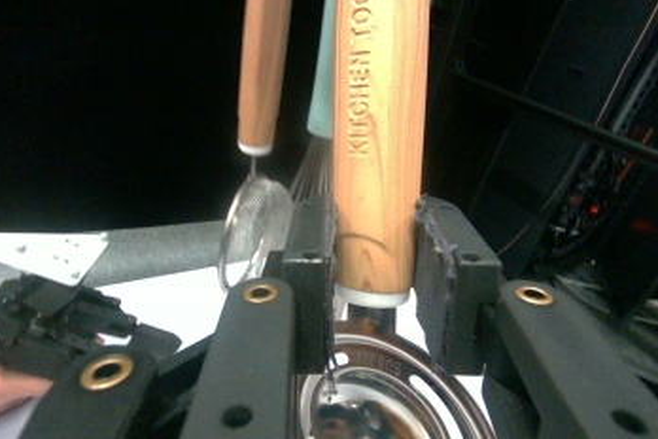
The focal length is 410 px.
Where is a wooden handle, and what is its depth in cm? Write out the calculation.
Position in the image: (380, 10)
Opposite edges: (333, 143), (422, 146)
Apparent size = √((422 − 333)² + (146 − 143)²) = 89 px
Actual size ≈ 2.2 cm
Depth = focal length × actual size ÷ apparent size = 410 × 2.2 ÷ 89 = 10.1 cm
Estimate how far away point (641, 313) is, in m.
1.719
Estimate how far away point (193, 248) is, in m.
1.373
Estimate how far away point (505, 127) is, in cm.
137.3
